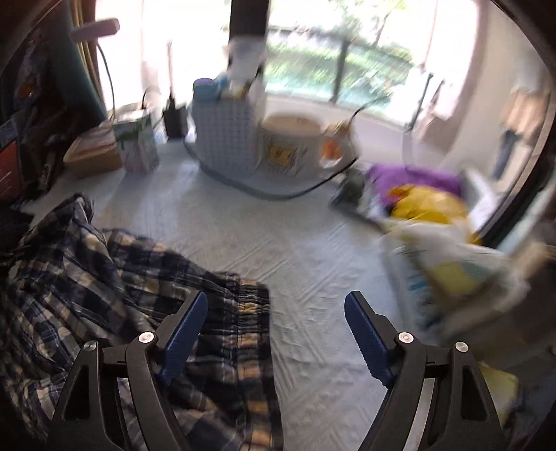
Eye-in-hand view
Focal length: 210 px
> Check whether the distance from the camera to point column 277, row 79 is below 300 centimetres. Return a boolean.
true
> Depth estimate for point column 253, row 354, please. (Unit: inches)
5.2
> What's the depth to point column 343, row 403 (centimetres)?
12.9
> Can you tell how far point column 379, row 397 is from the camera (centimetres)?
12.9
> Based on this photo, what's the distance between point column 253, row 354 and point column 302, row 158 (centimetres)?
24.5
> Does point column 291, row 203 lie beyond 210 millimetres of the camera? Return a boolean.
true
